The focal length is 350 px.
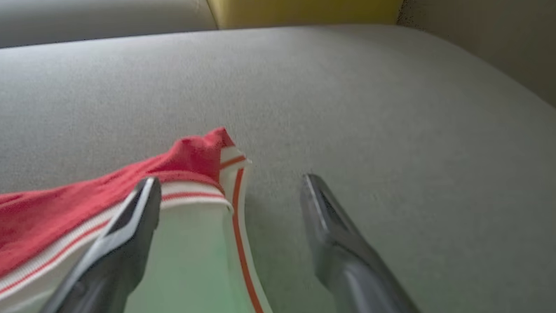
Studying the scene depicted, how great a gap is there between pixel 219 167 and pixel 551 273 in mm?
194

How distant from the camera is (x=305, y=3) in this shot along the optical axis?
1.795 ft

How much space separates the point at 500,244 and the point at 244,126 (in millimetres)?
179

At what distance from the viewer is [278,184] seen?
0.236 meters

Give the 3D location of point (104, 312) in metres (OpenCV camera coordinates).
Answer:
(-0.035, 0.032, 0.069)

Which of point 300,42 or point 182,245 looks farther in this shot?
point 300,42

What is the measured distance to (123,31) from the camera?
0.550 metres

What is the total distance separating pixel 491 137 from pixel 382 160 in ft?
0.338

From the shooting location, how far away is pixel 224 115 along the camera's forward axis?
28.3 centimetres

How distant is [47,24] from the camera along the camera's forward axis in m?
0.513

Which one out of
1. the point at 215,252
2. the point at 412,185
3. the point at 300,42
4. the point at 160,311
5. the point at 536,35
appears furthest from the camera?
the point at 536,35

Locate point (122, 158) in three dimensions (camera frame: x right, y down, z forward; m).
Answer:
(-0.108, 0.003, 0.233)

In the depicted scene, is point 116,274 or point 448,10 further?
point 448,10

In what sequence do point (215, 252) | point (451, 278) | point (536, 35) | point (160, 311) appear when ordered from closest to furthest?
point (160, 311)
point (215, 252)
point (451, 278)
point (536, 35)

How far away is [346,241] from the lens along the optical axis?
0.088 metres

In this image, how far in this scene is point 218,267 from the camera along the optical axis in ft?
0.541

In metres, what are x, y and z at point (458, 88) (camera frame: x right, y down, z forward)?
(0.174, -0.067, 0.362)

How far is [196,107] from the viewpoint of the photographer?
288 millimetres

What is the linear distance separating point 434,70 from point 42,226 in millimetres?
384

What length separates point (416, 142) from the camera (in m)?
0.286

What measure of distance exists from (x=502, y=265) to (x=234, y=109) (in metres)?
0.202

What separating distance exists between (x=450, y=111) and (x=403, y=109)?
4.1 centimetres

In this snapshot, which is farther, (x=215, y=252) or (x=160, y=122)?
(x=160, y=122)
